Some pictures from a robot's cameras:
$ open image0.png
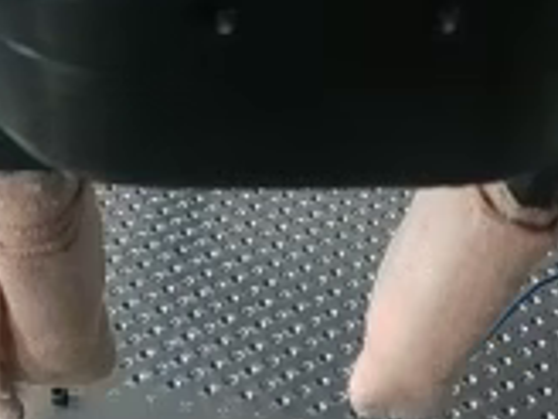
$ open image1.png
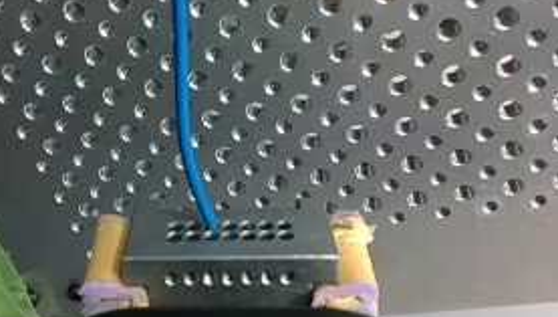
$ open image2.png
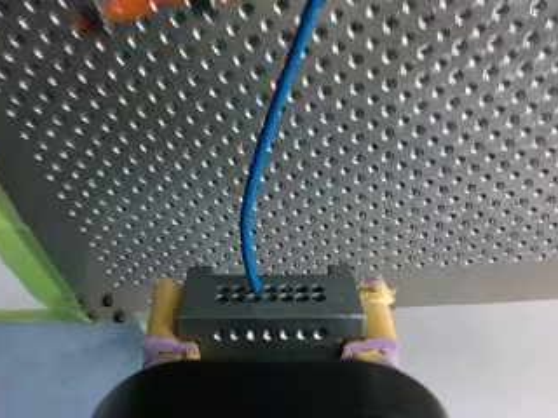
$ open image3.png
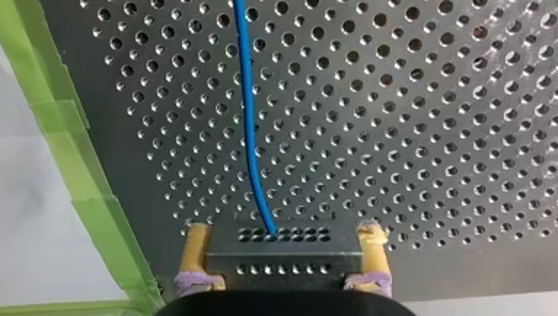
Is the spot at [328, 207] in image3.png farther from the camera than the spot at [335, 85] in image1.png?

yep

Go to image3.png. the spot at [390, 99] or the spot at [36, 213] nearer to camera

the spot at [390, 99]

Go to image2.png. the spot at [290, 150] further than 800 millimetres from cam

nope

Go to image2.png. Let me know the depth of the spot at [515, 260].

roughly 455 millimetres

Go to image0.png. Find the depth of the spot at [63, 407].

roughly 542 millimetres

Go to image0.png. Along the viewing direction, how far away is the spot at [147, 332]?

roughly 600 millimetres

